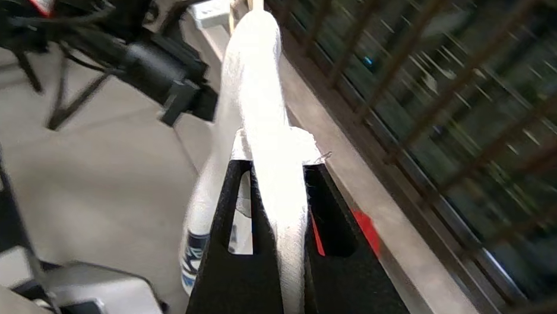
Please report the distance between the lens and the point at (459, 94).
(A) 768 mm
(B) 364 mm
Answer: A
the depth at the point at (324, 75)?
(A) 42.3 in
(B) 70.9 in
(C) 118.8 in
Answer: A
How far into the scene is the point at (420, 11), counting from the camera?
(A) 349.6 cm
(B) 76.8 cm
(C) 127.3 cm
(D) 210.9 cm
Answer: B
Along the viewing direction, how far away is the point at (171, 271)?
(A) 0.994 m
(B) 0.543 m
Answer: A
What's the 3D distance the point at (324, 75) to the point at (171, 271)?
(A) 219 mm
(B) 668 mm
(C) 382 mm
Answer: B
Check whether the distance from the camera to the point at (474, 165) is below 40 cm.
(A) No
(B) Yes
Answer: A
